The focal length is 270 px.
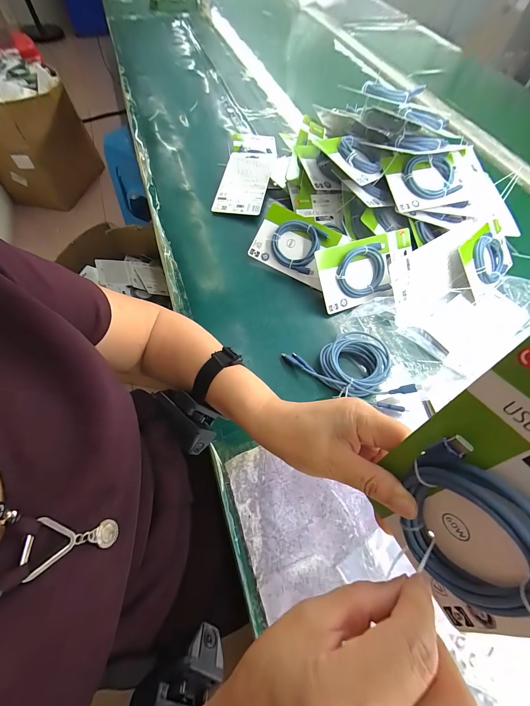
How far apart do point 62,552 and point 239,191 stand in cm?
62.8

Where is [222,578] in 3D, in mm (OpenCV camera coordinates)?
(-58, 309, 376)

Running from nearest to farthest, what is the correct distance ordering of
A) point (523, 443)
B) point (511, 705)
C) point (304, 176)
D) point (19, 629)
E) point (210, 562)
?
point (523, 443) < point (19, 629) < point (511, 705) < point (210, 562) < point (304, 176)

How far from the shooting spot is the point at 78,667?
0.524 feet

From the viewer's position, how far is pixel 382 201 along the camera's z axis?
463 millimetres

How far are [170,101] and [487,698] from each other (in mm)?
1376

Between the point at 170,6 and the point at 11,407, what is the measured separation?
6.115 feet

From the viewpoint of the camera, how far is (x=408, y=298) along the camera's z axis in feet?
1.417

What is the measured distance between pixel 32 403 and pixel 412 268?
47.4 cm

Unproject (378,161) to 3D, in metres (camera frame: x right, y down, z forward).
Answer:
(0.181, -0.305, 0.437)

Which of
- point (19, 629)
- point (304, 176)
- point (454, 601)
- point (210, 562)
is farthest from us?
point (304, 176)

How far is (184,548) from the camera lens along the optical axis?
316 millimetres

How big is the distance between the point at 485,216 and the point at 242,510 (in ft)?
1.992

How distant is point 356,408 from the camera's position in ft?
0.632

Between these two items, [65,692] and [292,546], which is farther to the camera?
[292,546]

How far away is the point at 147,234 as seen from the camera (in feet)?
3.299

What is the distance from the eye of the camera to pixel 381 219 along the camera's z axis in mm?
461

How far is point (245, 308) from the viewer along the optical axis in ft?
1.510

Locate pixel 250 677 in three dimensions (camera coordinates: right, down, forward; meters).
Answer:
(-0.007, 0.155, 0.131)

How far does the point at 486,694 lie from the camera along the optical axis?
236 millimetres

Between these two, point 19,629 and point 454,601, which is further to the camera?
point 454,601

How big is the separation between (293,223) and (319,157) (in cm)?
14.5

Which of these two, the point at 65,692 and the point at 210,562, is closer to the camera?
the point at 65,692
